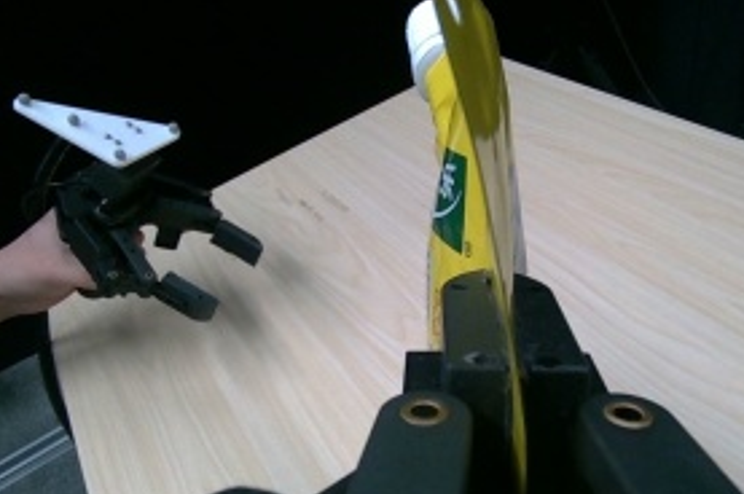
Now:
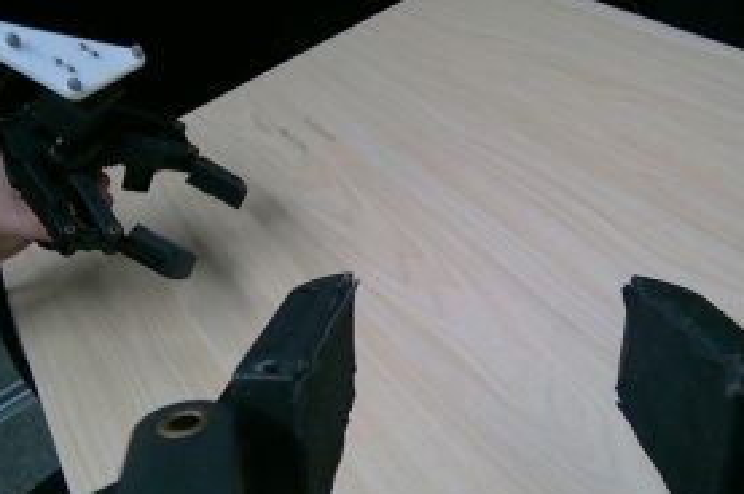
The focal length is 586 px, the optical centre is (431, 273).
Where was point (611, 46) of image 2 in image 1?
[598, 128]
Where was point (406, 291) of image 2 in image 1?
[403, 347]
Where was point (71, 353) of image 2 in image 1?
[104, 399]
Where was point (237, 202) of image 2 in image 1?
[253, 260]
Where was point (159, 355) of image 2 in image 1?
[182, 402]
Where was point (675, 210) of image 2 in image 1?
[648, 277]
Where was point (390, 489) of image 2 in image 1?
out of view
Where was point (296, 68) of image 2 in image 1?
[317, 146]
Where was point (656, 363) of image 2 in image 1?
on the gripper
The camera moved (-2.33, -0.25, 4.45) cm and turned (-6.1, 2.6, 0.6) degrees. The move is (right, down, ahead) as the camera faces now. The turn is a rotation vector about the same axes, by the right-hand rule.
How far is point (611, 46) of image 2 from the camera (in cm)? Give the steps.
In image 1: (598, 128)
Lens distortion: small
Corrected for the turn = (598, 128) rotated by (6.1, -2.6, -0.6) degrees = (573, 60)
Shift in x = 573 - 611 = -38 px
Pixels from centre = 573 - 431 = 142 px
Depth = (focal length × move right - pixels from centre × move ahead) / shift = (586 × (-2.33) - 142 × 4.45) / (-38) = (-1365.38 - 631.9) / (-38) = -1997.28 / (-38) = 52.6 cm
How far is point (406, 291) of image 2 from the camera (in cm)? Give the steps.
In image 1: (403, 347)
Lens distortion: small
Corrected for the turn = (403, 347) rotated by (6.1, -2.6, -0.6) degrees = (377, 285)
Shift in x = 377 - 406 = -29 px
Pixels from centre = 377 - 431 = -54 px
Depth = (focal length × move right - pixels from centre × move ahead) / shift = (586 × (-2.33) - (-54) × 4.45) / (-29) = (-1365.38 - (-240.3)) / (-29) = -1125.08 / (-29) = 38.8 cm
